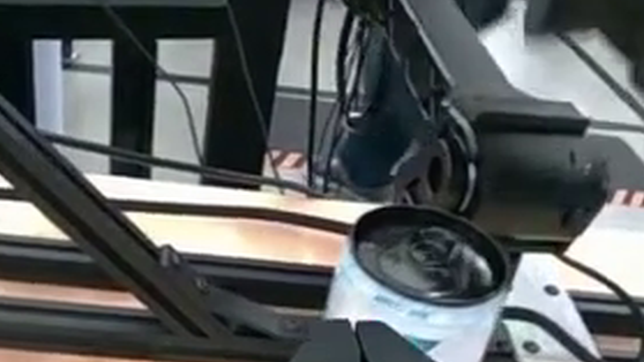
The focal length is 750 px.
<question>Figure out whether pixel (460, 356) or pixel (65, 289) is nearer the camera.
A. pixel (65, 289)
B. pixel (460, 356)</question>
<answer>B</answer>
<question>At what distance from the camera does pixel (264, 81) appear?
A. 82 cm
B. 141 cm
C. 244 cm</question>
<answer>A</answer>
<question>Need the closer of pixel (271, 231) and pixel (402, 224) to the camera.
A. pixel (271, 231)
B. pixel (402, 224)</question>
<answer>B</answer>
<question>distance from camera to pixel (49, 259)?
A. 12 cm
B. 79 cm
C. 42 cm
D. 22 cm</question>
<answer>C</answer>
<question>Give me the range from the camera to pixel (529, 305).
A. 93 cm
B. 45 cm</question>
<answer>B</answer>
